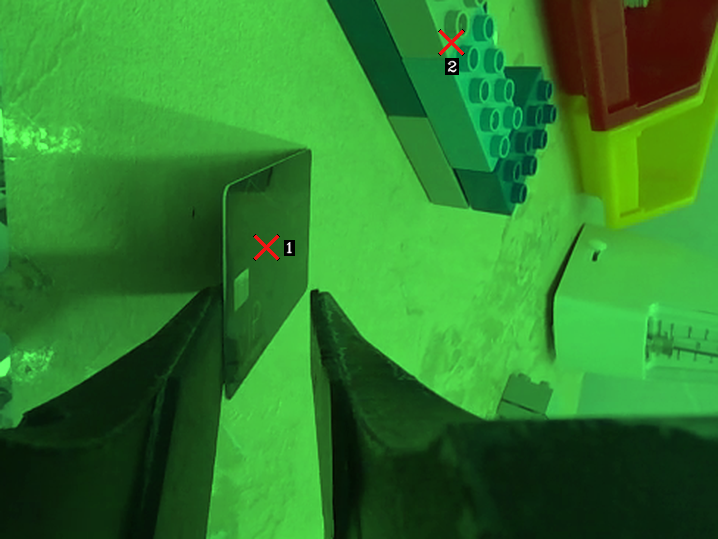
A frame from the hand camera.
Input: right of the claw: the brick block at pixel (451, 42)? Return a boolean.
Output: true
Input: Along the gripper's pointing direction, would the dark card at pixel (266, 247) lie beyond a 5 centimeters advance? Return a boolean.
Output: false
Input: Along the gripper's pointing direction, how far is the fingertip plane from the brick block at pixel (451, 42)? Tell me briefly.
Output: 9.1 centimeters or so.
